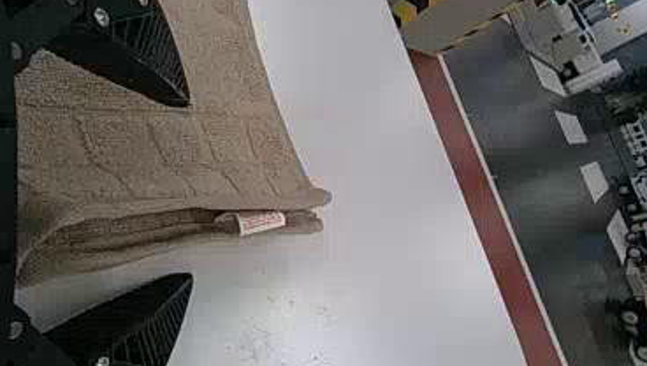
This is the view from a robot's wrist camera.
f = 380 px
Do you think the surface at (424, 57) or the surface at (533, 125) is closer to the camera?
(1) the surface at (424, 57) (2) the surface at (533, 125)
1

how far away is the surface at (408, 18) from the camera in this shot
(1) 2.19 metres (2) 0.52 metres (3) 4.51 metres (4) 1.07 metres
1

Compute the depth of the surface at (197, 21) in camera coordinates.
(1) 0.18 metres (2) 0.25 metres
2

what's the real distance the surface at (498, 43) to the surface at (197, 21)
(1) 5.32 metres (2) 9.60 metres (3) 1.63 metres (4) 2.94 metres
1

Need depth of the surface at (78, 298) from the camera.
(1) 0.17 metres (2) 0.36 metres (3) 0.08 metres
1

